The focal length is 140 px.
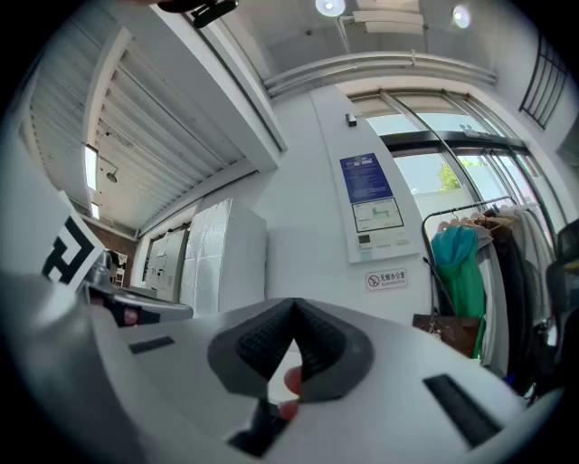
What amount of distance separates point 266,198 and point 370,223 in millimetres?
916

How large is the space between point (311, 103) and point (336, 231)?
2338mm

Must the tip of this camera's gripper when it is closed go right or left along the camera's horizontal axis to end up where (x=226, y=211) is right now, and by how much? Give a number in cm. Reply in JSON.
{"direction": "left", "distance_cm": 36.0}

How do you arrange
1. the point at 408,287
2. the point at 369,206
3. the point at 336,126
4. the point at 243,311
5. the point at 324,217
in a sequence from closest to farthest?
the point at 243,311 < the point at 408,287 < the point at 369,206 < the point at 324,217 < the point at 336,126

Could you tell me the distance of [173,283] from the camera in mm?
696

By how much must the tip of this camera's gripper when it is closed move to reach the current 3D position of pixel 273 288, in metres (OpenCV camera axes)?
(-0.130, 0.348, 0.793)

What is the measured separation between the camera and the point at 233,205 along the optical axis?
73.0 centimetres

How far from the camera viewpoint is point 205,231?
0.73 m

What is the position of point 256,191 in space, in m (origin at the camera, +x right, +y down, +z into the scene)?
(-0.384, -0.407, 1.363)

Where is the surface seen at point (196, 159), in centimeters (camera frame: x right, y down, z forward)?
(-127.0, -93.1, 145.8)

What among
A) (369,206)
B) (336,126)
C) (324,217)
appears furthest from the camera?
(336,126)

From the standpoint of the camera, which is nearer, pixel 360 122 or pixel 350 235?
pixel 350 235

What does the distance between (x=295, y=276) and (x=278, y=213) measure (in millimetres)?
538

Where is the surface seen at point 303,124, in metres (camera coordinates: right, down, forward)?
(0.137, -1.440, 1.580)

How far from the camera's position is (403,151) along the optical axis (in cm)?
122.3

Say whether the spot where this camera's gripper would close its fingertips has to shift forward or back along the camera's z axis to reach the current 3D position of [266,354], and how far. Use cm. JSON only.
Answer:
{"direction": "back", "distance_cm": 3.9}

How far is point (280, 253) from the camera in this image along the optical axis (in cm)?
98.6

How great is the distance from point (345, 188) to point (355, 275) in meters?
0.61

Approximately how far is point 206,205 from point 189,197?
0.51 metres

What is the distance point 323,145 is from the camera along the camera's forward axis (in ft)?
4.15

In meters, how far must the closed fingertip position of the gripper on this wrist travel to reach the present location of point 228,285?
0.61

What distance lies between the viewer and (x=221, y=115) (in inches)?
32.14

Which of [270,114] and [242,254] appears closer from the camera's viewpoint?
[242,254]

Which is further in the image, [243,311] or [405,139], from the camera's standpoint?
[405,139]

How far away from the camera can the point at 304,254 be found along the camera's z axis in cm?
91.7

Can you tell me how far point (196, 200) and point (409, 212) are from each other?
260.6 centimetres

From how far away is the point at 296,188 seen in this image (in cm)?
116.8
